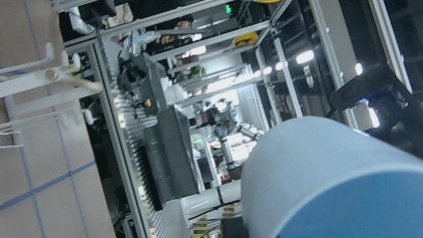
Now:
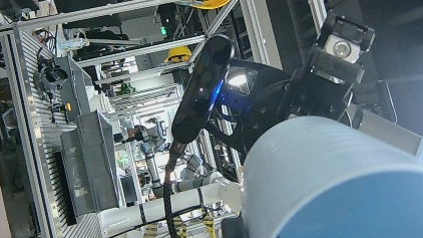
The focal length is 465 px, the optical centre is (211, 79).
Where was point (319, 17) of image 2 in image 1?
[379, 13]
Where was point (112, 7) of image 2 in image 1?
[182, 10]
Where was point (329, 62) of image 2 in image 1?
moved
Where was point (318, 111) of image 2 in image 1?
hidden
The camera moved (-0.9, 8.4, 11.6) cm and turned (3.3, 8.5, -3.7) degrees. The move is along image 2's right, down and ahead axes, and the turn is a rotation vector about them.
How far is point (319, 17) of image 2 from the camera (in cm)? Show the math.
In image 1: (379, 13)
Lens distortion: small
Corrected for the turn = (379, 13) rotated by (-3.3, -8.5, 3.7) degrees = (307, 51)
Disparity in y = 51 - 17 = 34 px
Pixels from centre = 51 - 79 = -28 px
Depth = (focal length * move down - pixels from centre * move ahead) / disparity = (465 * 8.4 - (-28) * 11.6) / 34 = (3906 - (-324.8)) / 34 = 4230.8 / 34 = 124.4 cm
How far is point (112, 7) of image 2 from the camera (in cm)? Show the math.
In image 1: (182, 10)
Lens distortion: small
Corrected for the turn = (182, 10) rotated by (-3.3, -8.5, 3.7) degrees = (116, 32)
Disparity in y = 32 - 7 = 25 px
Pixels from centre = 32 - 79 = -47 px
Depth = (focal length * move down - pixels from centre * move ahead) / disparity = (465 * 8.4 - (-47) * 11.6) / 25 = (3906 - (-545.2)) / 25 = 4451.2 / 25 = 178.0 cm
